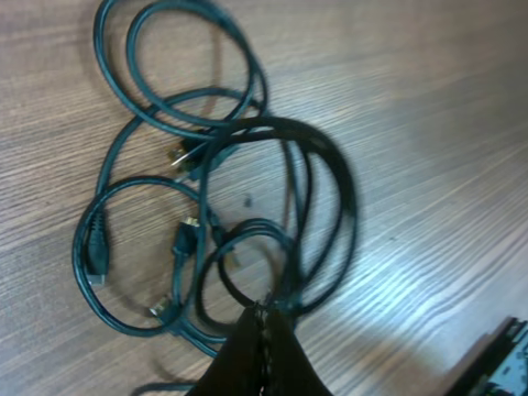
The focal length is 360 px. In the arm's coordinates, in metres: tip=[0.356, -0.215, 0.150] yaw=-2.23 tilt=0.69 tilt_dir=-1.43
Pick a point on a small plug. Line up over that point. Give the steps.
Small plug: pixel (97, 241)
Spot straight below the gripper: (143, 252)
Error right in the image ≈ -0.029 m
Error up in the image ≈ 0.009 m
Image right, in the arm's axes = (cos(yaw), sin(yaw)) = (cos(-2.23), sin(-2.23)) = (-0.612, -0.790)
Image up, in the arm's axes = (-sin(yaw), cos(yaw)) = (0.790, -0.612)
Move = error right × image right + error up × image up = -0.029 × (-0.612, -0.790) + 0.009 × (0.790, -0.612) = (0.025, 0.017) m
Target = tip + move = (0.356, -0.215) + (0.025, 0.017) = (0.381, -0.198) m
Distance to move = √(0.025² + 0.017²) = 0.030 m
Lined up before moving (within 0.02 m)? 0.030 ≥ 0.02, so no
